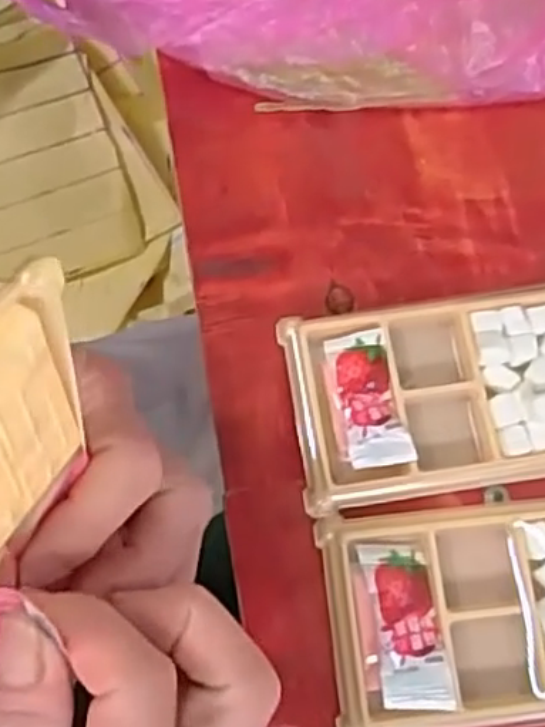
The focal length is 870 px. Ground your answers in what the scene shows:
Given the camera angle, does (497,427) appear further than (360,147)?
No

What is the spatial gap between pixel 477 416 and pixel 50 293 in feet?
0.66

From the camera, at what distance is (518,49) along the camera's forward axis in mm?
375

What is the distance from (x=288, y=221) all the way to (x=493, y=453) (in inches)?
5.12

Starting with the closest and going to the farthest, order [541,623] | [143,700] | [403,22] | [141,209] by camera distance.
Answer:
[143,700] → [541,623] → [403,22] → [141,209]

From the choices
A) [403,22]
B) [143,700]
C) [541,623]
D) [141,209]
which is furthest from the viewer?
[141,209]

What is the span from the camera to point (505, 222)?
15.07 inches

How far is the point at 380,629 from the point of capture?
1.068 feet

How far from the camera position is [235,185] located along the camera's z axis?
38.0 cm

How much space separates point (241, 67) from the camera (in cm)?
37.4

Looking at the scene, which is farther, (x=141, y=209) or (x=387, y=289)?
(x=141, y=209)

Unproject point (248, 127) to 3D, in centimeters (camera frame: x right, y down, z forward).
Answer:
(-1.1, -10.8, 38.8)

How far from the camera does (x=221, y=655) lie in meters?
0.23

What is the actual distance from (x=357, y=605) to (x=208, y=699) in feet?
0.38

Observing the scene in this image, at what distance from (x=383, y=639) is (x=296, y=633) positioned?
33 mm

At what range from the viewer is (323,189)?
381 mm

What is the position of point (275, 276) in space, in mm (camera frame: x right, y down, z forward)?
(1, -38, 369)

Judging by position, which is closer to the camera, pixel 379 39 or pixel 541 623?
pixel 541 623

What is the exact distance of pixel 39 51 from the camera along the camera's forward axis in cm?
80.8

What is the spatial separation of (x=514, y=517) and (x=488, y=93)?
0.19 m

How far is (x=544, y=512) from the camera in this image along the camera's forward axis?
345mm

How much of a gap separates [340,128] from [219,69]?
6.1cm

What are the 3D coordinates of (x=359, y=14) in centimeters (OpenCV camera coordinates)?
(3.8, -15.1, 36.3)
